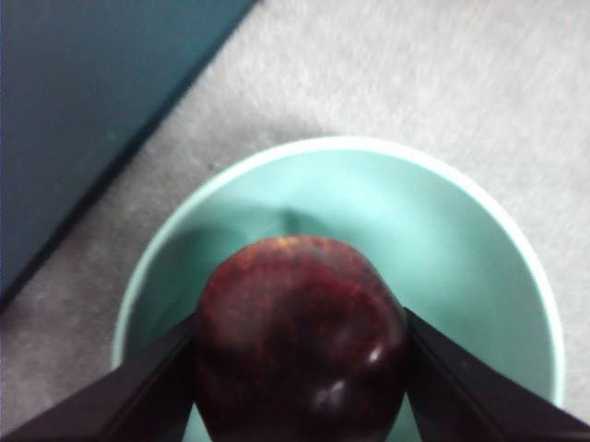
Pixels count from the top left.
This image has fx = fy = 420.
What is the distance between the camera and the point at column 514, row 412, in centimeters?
7.2 centimeters or so.

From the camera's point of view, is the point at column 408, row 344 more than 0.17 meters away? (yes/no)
no

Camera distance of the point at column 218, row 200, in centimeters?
Roughly 12.9 centimeters.

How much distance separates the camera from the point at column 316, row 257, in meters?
The point at column 316, row 257 sits about 0.102 meters away.

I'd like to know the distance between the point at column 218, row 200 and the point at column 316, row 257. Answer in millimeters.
About 43 millimeters apart.

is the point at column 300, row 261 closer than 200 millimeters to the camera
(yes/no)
yes

